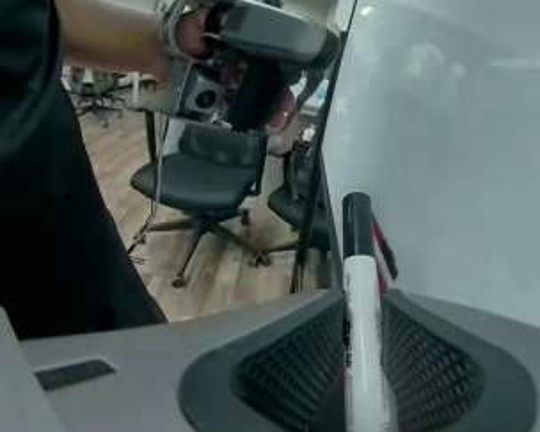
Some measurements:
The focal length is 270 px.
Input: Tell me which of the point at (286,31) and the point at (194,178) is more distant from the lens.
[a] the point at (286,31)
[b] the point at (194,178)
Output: [b]
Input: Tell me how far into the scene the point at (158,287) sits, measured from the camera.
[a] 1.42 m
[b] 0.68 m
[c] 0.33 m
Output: [a]
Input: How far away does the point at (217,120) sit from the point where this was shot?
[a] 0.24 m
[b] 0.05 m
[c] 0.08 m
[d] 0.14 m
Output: [a]
